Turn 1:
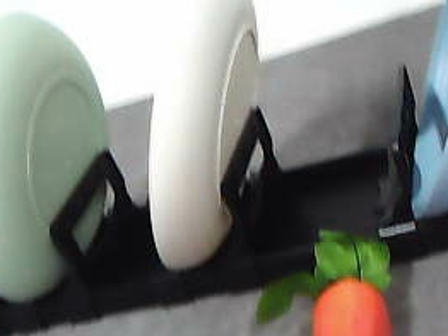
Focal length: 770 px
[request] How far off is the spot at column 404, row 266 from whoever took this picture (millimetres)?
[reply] 449
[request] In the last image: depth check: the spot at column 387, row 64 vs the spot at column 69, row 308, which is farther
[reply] spot at column 387, row 64
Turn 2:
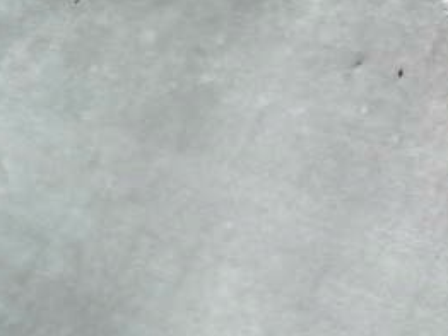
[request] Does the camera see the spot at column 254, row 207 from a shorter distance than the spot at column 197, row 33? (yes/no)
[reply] Yes
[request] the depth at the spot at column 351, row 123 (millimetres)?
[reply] 399
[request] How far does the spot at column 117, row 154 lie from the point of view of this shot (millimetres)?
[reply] 437
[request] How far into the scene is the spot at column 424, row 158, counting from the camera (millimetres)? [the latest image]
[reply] 377
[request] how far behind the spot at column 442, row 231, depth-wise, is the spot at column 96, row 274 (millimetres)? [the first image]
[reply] 116
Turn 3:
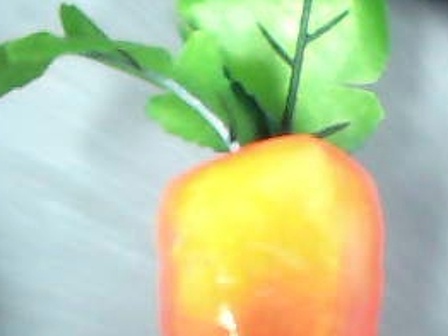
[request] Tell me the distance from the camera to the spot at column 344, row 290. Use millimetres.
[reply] 107
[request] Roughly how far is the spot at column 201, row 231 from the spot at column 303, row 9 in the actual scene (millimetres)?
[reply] 53
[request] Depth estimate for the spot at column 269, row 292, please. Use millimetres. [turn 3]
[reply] 106
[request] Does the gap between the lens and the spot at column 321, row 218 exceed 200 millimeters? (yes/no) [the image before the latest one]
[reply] Yes
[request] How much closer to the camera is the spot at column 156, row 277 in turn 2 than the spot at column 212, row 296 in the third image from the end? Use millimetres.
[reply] 114
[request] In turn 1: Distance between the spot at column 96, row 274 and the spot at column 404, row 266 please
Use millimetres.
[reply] 224
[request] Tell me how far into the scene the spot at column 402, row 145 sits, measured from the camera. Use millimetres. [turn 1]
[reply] 488
